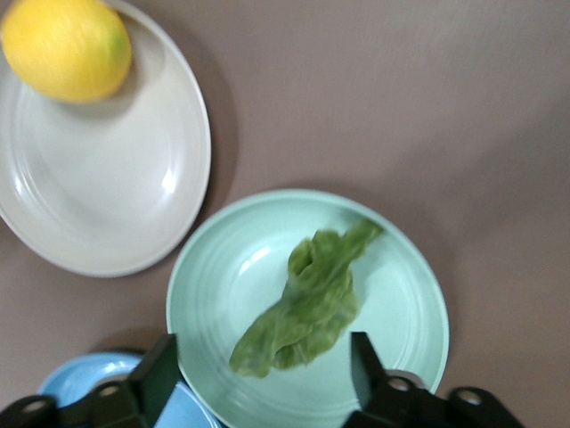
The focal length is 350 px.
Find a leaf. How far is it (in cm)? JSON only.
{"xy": [307, 304], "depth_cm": 23.9}
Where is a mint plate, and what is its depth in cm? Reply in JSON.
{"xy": [410, 295], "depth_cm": 24.8}
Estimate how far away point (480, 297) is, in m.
0.240
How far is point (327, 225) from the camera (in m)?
0.247
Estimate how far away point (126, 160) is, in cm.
25.9
